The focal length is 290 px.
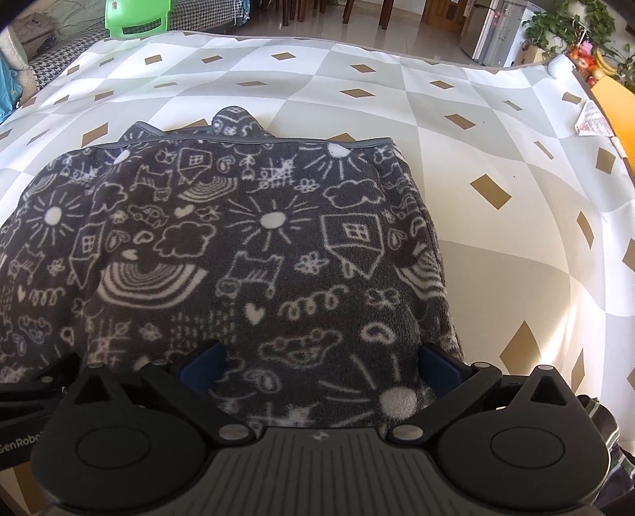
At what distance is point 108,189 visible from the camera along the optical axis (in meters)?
0.173

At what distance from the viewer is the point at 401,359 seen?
0.135 meters

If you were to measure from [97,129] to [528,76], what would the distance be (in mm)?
876

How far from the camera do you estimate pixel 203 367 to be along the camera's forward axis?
0.341ft

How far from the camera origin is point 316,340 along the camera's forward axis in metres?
0.141

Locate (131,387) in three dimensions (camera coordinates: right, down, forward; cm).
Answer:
(-5.7, 3.4, 7.2)

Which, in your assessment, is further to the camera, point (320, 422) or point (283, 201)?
point (283, 201)

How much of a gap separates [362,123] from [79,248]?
1.081 feet

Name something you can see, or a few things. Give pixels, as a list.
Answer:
- paper slip (591, 118)

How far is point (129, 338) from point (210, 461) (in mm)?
111

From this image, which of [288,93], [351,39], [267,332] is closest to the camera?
[267,332]

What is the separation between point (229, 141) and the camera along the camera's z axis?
8.23 inches

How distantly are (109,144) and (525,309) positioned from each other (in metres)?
0.381

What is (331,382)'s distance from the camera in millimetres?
129

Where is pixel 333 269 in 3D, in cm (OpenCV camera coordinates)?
(0.8, -0.3, 16.1)

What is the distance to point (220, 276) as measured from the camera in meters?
0.158

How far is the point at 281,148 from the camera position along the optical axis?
0.209 metres

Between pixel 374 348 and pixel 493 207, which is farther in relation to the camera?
pixel 493 207
